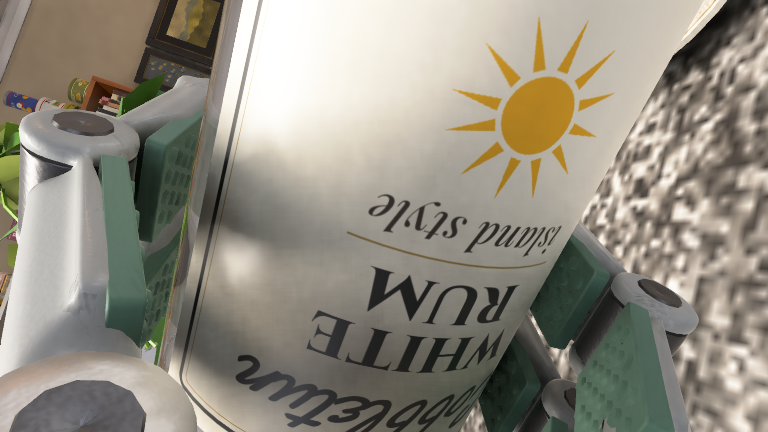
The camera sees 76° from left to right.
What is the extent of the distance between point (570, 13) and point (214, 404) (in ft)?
0.297

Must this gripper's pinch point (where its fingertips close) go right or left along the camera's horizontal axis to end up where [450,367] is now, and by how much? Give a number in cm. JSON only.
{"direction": "right", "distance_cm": 1.9}

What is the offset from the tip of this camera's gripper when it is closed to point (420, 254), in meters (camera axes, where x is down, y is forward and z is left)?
(0.000, -0.053, -0.012)

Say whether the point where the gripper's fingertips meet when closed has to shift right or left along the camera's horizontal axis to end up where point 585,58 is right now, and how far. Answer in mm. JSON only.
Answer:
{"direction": "right", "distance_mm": 33}

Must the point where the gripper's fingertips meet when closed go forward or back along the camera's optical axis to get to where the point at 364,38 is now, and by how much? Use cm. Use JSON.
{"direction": "back", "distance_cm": 6.4}

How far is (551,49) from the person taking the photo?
0.064 m

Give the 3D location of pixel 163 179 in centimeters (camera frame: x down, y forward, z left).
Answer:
(-0.6, 8.5, 3.8)

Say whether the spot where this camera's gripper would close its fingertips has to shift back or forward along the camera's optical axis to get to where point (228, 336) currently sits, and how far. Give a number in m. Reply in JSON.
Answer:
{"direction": "back", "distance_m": 0.039}

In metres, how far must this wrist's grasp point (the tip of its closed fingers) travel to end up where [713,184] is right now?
0.168

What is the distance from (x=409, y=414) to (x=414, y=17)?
0.070 meters

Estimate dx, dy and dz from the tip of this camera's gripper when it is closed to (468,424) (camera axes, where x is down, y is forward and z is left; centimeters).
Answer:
(14.3, 22.6, -6.7)

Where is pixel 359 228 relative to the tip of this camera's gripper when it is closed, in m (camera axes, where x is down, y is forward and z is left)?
(-0.004, -0.055, -0.003)

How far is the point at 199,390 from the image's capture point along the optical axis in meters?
0.098

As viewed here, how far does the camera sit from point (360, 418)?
0.298 ft

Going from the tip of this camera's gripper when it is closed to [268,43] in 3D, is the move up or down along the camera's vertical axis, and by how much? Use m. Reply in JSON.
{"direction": "up", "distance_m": 0.031}

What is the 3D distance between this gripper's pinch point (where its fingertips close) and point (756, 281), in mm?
150

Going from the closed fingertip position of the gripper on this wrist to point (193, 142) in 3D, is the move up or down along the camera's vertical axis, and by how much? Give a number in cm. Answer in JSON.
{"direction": "up", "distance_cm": 2.1}

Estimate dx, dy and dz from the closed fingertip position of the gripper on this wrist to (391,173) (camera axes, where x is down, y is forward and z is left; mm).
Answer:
(-12, -59, -8)

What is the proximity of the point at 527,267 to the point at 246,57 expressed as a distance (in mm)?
58

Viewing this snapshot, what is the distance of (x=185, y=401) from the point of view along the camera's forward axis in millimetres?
40
